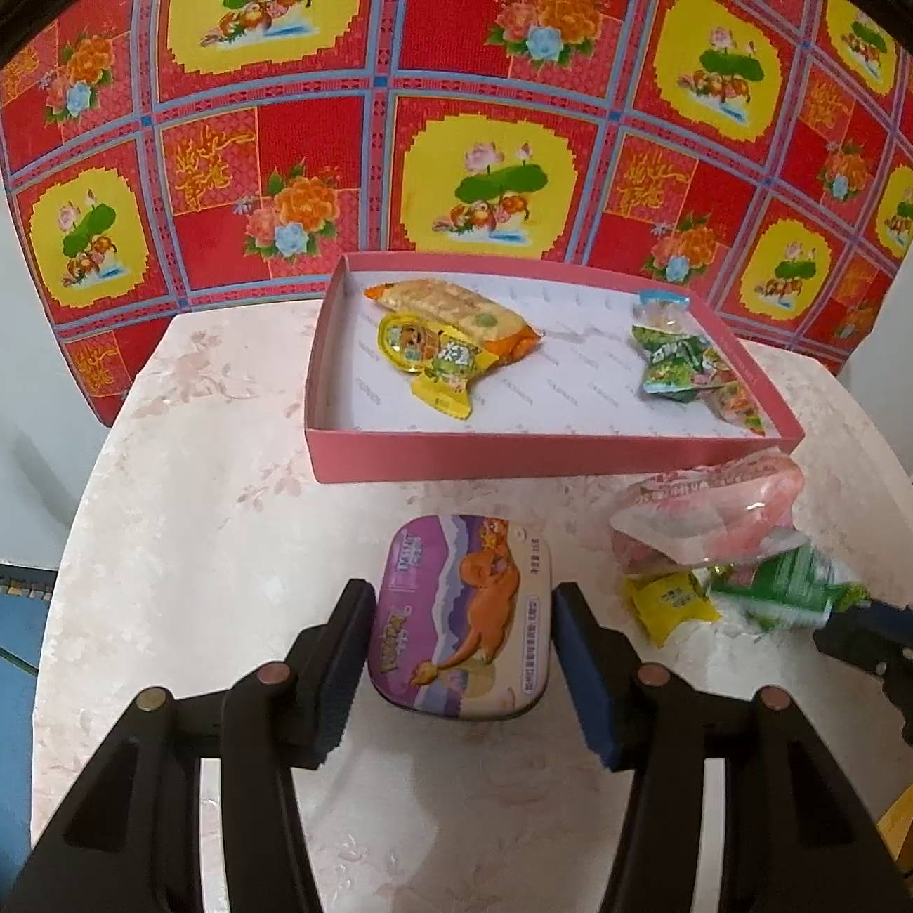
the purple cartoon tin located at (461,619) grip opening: 5cm
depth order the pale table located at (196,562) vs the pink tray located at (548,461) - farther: the pink tray
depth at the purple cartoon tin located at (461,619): 11cm
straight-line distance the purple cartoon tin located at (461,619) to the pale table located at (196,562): 11cm
